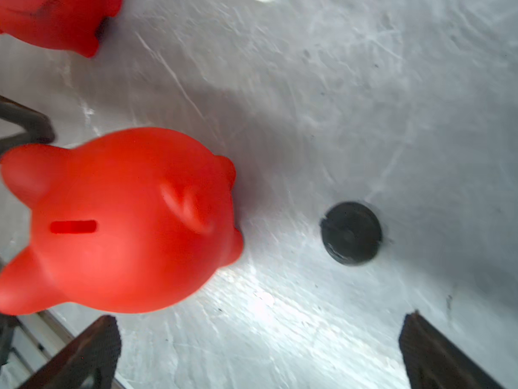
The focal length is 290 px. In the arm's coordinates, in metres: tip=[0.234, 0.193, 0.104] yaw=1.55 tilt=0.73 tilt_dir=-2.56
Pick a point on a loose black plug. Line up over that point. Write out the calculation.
Loose black plug: pixel (351, 232)
Where the gripper would land: (330, 273)
Error right in the image ≈ 0.014 m
Error up in the image ≈ 0.024 m
Image right, in the arm's axes = (cos(yaw), sin(yaw)) = (cos(1.55), sin(1.55)) = (0.021, 1.000)
Image up, in the arm's axes = (-sin(yaw), cos(yaw)) = (-1.000, 0.021)
Move = error right × image right + error up × image up = 0.014 × (0.021, 1.000) + 0.024 × (-1.000, 0.021) = (-0.024, 0.015) m
Target = tip + move = (0.234, 0.193) + (-0.024, 0.015) = (0.210, 0.208) m
Distance to move = √((-0.024)² + 0.015²) = 0.028 m
Lined up before the move (within 0.02 m)? 0.028 ≥ 0.02, so no
